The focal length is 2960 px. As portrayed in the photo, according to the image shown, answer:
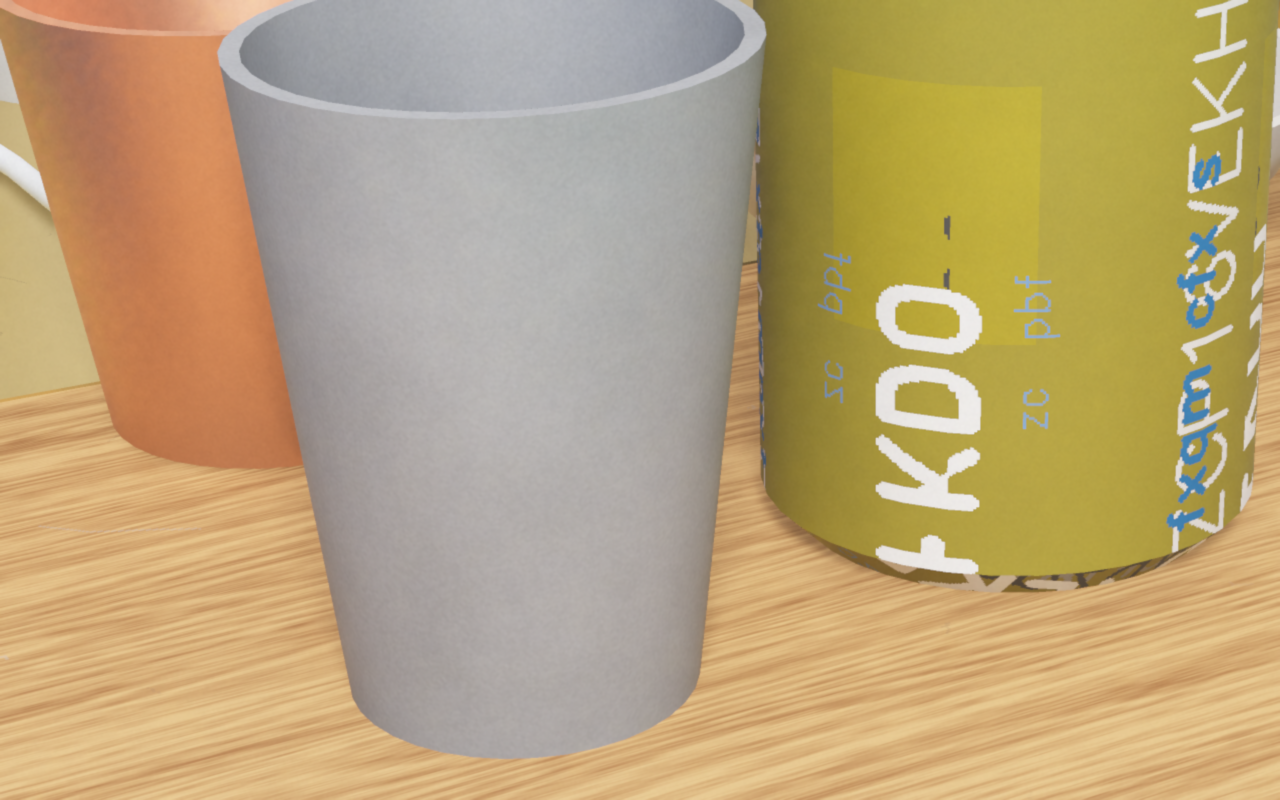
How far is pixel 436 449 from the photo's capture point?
40.8cm

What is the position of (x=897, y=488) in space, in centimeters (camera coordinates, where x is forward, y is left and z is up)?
(47.0, -4.1, -1.4)

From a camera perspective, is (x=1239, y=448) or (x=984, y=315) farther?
(x=1239, y=448)

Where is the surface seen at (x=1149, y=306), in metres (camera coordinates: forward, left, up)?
(0.456, -0.078, 0.014)

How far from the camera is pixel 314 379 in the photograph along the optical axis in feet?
1.364

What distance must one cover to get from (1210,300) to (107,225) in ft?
0.619

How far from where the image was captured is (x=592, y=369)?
1.325 ft

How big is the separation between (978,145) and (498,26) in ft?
0.248

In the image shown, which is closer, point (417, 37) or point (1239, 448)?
point (417, 37)

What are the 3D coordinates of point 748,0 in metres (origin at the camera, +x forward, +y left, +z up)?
(0.814, -0.030, 0.110)

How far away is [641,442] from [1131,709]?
0.087 meters

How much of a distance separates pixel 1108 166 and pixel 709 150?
0.244 ft

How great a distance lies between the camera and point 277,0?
0.570 metres

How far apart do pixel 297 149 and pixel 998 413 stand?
0.125m

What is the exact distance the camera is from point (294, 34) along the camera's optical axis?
436 mm

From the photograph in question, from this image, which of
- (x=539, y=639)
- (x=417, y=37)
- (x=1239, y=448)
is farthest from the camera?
(x=1239, y=448)

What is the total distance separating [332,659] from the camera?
46.3 centimetres

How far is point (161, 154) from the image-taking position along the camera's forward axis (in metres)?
0.499

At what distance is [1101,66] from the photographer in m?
0.438

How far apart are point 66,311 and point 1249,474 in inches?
9.83

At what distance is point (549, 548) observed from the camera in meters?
0.416

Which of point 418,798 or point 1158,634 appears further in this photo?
point 1158,634

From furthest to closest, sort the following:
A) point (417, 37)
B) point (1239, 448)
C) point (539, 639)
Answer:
point (1239, 448), point (417, 37), point (539, 639)
